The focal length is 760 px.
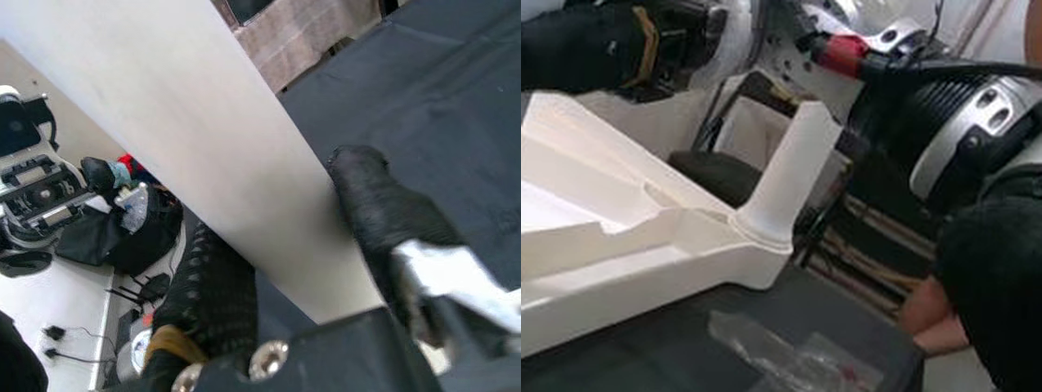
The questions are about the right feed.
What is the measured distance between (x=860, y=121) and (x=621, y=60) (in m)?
0.125

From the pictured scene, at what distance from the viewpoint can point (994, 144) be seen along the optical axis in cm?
30.8

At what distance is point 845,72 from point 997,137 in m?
0.075

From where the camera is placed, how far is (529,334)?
361 mm

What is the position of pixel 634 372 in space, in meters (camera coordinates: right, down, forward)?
(-0.083, 0.099, 0.424)

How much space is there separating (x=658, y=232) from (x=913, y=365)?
0.895ft

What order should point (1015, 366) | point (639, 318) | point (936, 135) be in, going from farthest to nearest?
point (639, 318), point (936, 135), point (1015, 366)

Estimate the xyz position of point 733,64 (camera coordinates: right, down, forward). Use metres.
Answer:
(-0.023, -0.061, 0.351)

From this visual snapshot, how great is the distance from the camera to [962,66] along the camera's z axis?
12.88 inches

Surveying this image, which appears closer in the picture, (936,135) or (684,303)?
(936,135)

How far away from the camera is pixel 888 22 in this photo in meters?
0.378

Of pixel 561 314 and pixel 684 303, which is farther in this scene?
pixel 684 303

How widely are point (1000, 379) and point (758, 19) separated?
0.927ft

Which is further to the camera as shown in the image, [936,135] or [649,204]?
[649,204]

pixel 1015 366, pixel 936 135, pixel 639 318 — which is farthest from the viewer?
pixel 639 318

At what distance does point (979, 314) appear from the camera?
98mm

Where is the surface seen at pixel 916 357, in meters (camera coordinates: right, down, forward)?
(0.112, 0.137, 0.670)

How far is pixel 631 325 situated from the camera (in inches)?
18.41

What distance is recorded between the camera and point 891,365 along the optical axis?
62.6cm

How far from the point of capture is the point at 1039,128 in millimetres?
309

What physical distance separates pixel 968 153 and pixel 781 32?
106 millimetres

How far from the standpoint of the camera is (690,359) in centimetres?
46.9

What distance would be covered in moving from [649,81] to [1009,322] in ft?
0.788
